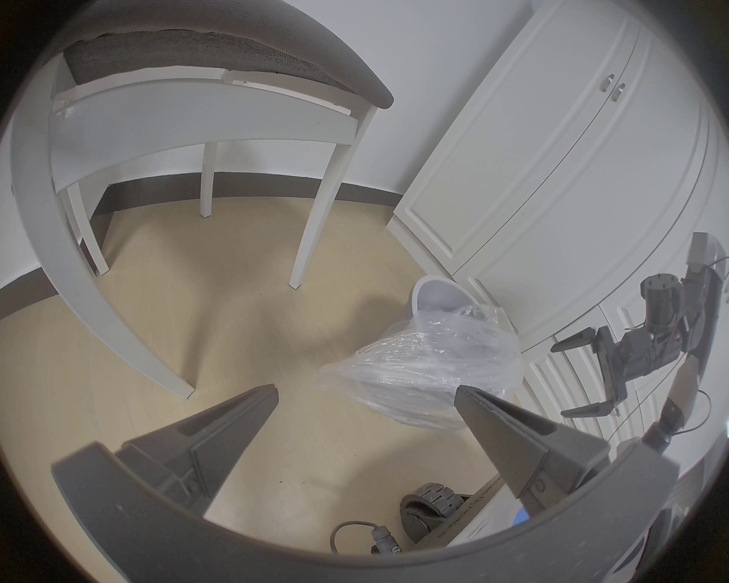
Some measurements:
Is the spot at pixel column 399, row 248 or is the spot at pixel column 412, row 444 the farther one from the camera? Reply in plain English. Of the spot at pixel column 399, row 248 and the spot at pixel column 412, row 444, the camera is farther from the spot at pixel column 399, row 248.
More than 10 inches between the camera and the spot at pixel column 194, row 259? yes
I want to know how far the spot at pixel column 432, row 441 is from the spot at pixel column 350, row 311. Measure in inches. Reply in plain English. A string stretched from the spot at pixel column 432, row 441 to the spot at pixel column 350, row 311 would measure 15.4 inches.
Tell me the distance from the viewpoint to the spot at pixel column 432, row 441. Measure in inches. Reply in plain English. The camera depth at the spot at pixel column 432, row 441 is 15.2 inches.
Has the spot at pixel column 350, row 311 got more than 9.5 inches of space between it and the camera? yes
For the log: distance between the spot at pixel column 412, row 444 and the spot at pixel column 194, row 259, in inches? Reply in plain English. In the real scene, the spot at pixel column 412, row 444 and the spot at pixel column 194, row 259 are separated by 26.4 inches, point to point.
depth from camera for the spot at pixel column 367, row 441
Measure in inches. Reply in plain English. The spot at pixel column 367, row 441 appears at a camera distance of 13.1 inches.
